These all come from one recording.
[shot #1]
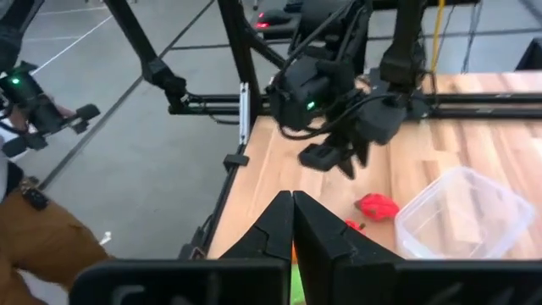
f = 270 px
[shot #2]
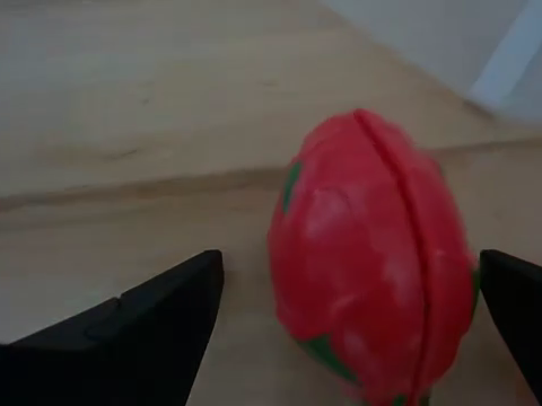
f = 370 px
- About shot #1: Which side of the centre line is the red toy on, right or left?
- right
